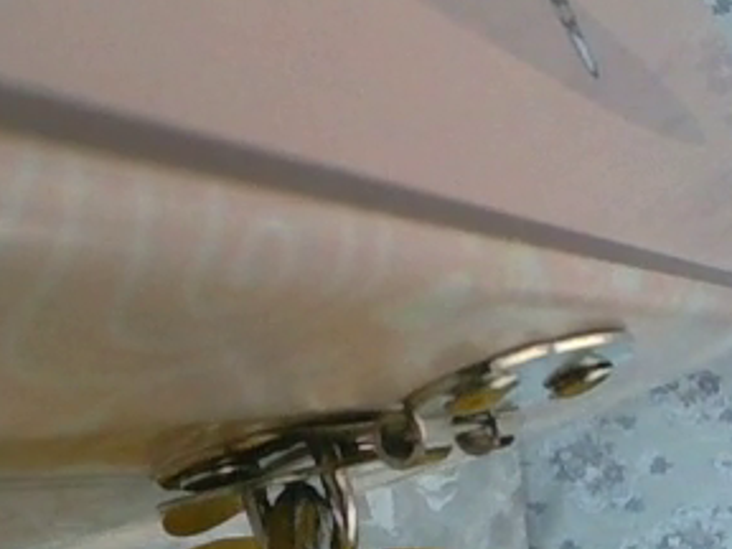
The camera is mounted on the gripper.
What depth does the camera see point (674, 489) at?
A. 39 centimetres B. 65 centimetres
Answer: B. 65 centimetres
what is distance of point (54, 273) to the camera
A. 3 centimetres B. 1 centimetre C. 5 centimetres
Answer: C. 5 centimetres
Point (588, 468): how much farther than point (227, 306)?
A. 29 centimetres B. 61 centimetres
Answer: B. 61 centimetres
Distance of point (674, 489) relative to point (227, 306)?
A. 37 centimetres B. 21 centimetres C. 12 centimetres D. 64 centimetres
Answer: D. 64 centimetres
Say the depth of point (6, 115).
A. 4 centimetres B. 12 centimetres C. 7 centimetres D. 20 centimetres
Answer: A. 4 centimetres
Which has the larger distance to the camera, point (626, 504) or point (85, 123)?
A. point (85, 123) B. point (626, 504)
Answer: B. point (626, 504)
